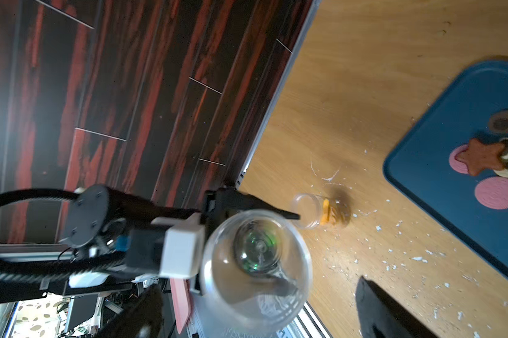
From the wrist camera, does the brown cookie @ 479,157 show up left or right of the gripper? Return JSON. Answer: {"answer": "right"}
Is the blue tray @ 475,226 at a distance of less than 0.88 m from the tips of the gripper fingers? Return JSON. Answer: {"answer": true}
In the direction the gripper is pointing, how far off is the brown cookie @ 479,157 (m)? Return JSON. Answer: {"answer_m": 0.216}
